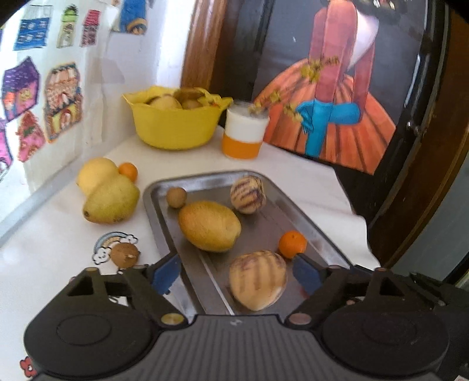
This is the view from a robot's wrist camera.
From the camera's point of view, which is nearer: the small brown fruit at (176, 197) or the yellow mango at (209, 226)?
the yellow mango
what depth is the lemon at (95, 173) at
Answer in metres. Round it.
about 0.23 m
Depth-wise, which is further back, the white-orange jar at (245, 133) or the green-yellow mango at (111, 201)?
the white-orange jar
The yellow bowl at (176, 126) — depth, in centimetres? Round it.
about 35 cm
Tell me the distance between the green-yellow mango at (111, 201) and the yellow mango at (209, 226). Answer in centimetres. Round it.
about 11 cm
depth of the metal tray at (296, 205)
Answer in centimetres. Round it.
about 32 cm
